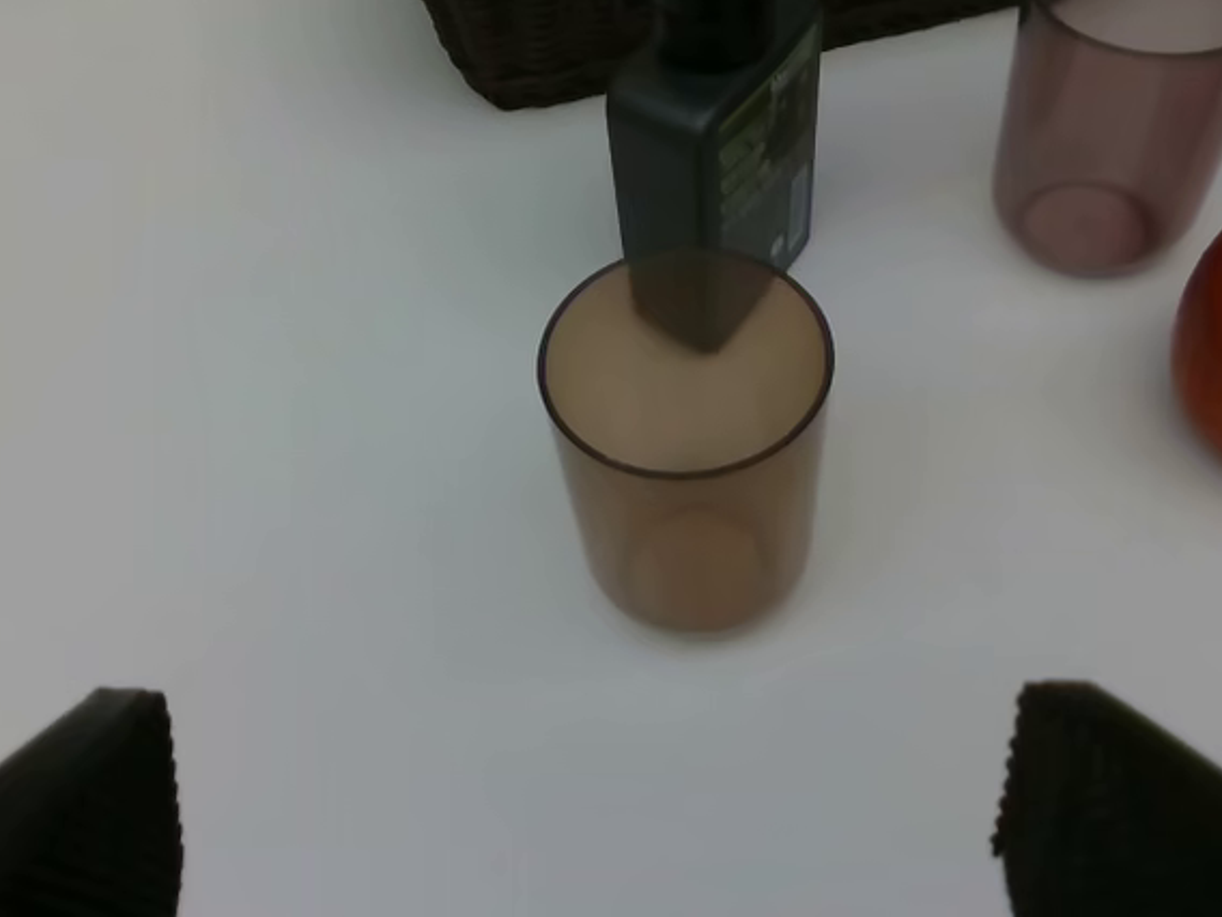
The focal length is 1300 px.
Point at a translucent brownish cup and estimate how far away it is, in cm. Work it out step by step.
Location: (687, 399)
Edge pixels: (650, 622), (700, 253)
Size in the image = √((700 - 650)² + (622 - 253)²) = 372 px
True size ≈ 10.4 cm
Distance = focal length · true size / size in the image = 1300 · 10.4 / 372 = 36.3 cm
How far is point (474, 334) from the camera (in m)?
0.458
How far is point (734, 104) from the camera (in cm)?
36.3
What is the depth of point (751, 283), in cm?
34.2
